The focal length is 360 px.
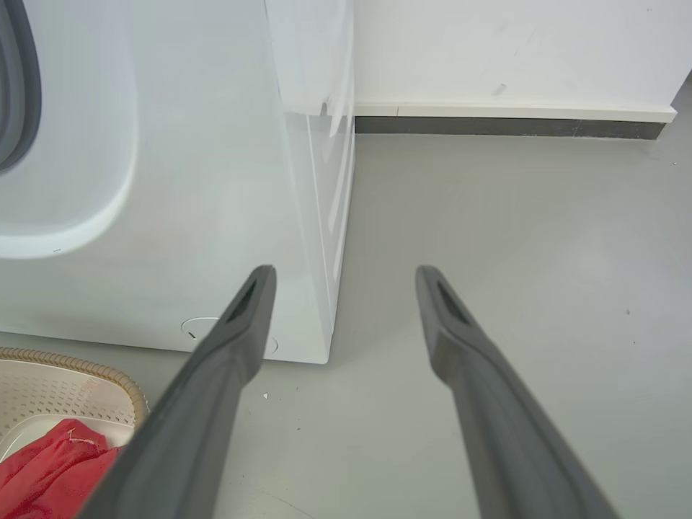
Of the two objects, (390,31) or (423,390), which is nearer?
(423,390)

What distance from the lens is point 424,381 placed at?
0.48 metres

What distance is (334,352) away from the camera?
0.51 meters

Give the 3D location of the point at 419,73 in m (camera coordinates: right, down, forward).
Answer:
(0.153, -0.388, 0.737)

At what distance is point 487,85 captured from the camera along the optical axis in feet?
2.41

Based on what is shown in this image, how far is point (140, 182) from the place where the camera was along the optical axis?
23.5cm

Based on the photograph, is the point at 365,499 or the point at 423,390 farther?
the point at 423,390

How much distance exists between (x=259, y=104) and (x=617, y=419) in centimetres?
53.3

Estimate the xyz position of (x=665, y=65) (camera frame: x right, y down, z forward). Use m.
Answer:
(0.615, -0.372, 0.663)

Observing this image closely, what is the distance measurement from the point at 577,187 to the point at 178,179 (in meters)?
0.74

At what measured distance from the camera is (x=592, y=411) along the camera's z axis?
17.36 inches

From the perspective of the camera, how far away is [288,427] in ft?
1.46

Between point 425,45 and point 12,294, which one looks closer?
point 12,294

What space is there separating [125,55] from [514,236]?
61.6 cm

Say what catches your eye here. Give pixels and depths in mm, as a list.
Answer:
- white wall (528, 42): 664 mm

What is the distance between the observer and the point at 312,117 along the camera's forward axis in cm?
27.4

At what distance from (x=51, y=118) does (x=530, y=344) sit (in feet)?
1.88

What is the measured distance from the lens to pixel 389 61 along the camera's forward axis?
726 mm
